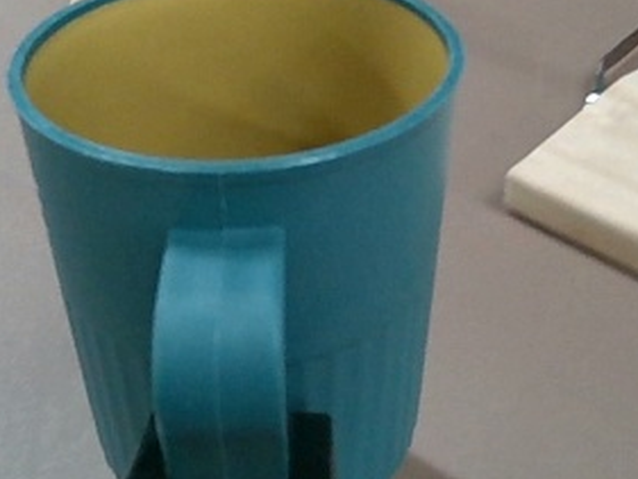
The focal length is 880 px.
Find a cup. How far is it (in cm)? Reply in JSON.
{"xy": [237, 128], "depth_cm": 20.5}
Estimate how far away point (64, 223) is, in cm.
14.4
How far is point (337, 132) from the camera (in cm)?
19.7
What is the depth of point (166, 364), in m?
0.12
